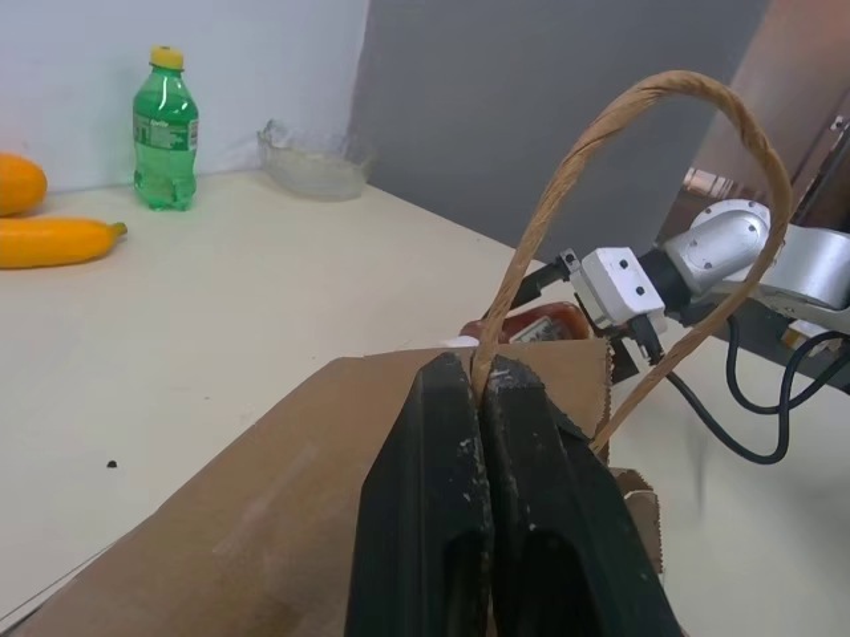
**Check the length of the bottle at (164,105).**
16.4 centimeters

